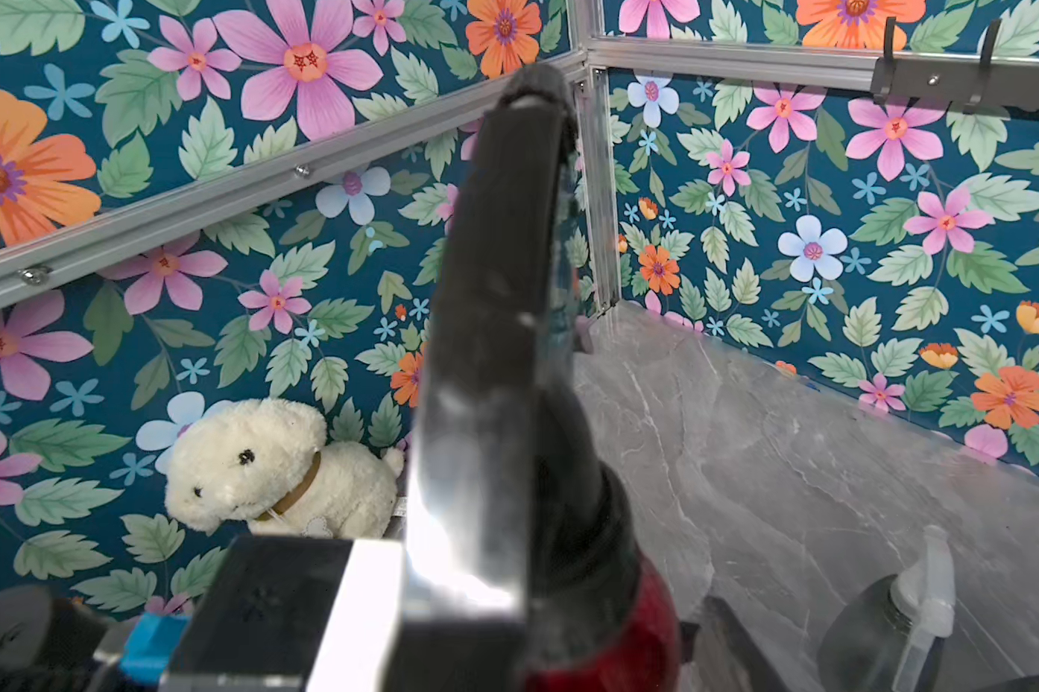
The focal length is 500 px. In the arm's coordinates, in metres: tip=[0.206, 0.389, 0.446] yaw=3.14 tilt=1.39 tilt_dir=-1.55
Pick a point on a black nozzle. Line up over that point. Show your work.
Black nozzle: at (499, 340)
Going straight down, the gripper lands at: (575, 629)
Gap right in the image ≈ 0.001 m
Gap up in the image ≈ -0.008 m, after correcting for the viewing angle (in raw pixels, the point is above the landing spot)
Image right, in the arm's axes = (cos(yaw), sin(yaw)) = (cos(3.14), sin(3.14)) = (-1.000, 0.002)
Image up, in the arm's axes = (-sin(yaw), cos(yaw)) = (-0.002, -1.000)
Move = gap right * image right + gap up * image up = 0.001 * (-1.000, 0.002) + (-0.008) * (-0.002, -1.000) = (-0.001, 0.008) m
New position = tip + move = (0.206, 0.389) + (-0.001, 0.008) = (0.205, 0.397) m
Length of the move = sqrt((-0.001)^2 + 0.008^2) = 0.008 m
Lined up before the move (within 0.02 m)? 0.008 < 0.02, so yes
